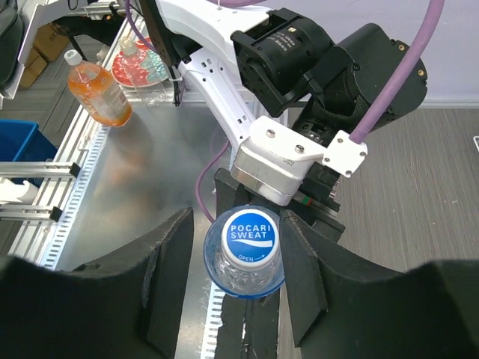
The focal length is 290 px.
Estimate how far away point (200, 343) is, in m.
0.509
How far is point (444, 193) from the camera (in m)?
0.582
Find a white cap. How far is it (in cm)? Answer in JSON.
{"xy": [72, 56], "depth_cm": 61.9}
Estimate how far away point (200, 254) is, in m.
0.586
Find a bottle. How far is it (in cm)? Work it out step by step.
Location: (93, 86)
Edges: (79, 101), (111, 74)
Size in the image = √((111 - 79)² + (101 - 74)²) = 42 px
True size ≈ 9.7 cm
Distance from the camera = focal length · true size / size in the image = 290 · 9.7 / 42 = 67.0 cm
